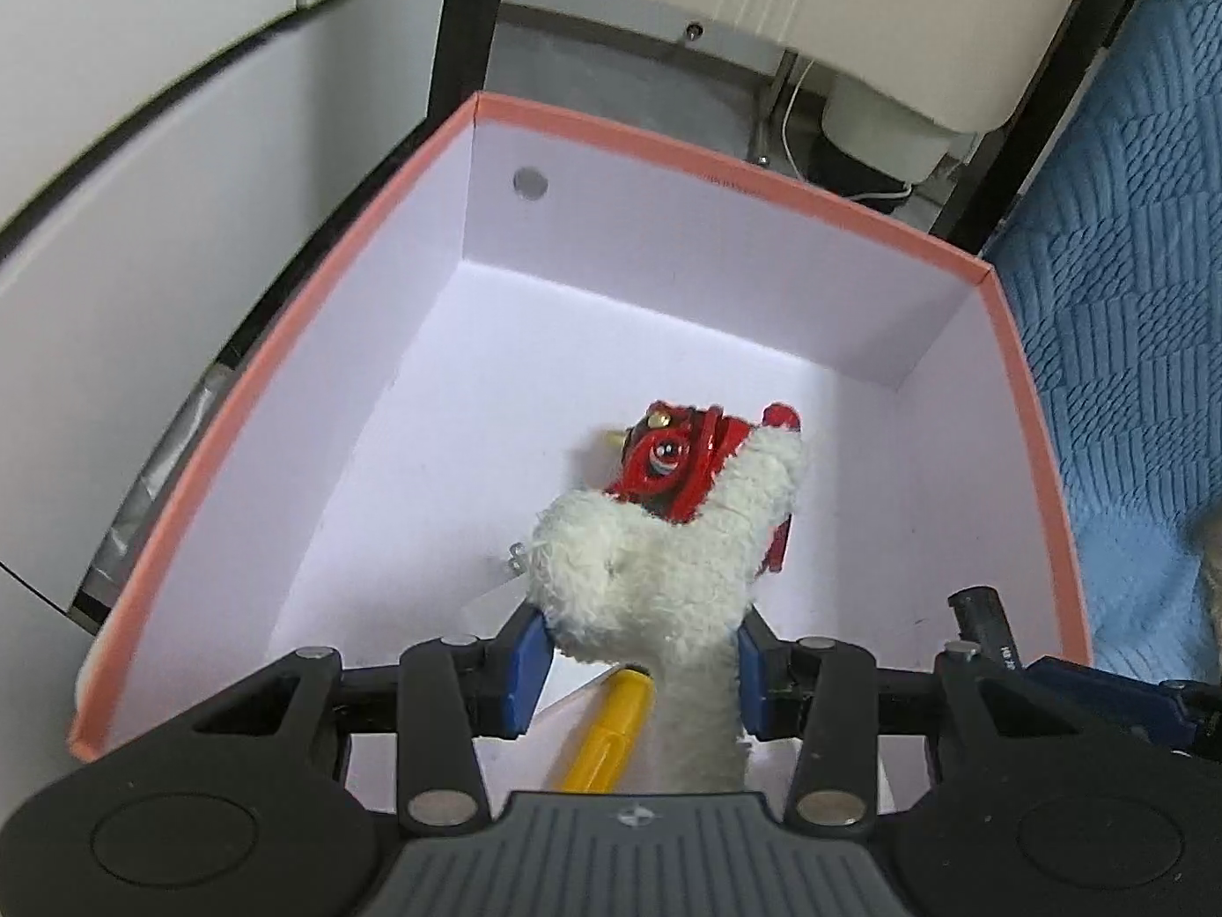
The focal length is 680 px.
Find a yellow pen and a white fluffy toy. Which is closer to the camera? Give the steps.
Yellow pen: pixel (607, 735), depth ≈ 25.1 cm
White fluffy toy: pixel (668, 558), depth ≈ 15.2 cm
Depths: 15.2 < 25.1
Closer: white fluffy toy
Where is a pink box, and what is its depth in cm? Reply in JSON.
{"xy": [307, 294], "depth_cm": 21.1}
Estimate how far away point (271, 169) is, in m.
0.381
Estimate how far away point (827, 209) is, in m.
0.340
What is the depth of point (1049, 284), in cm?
34.7
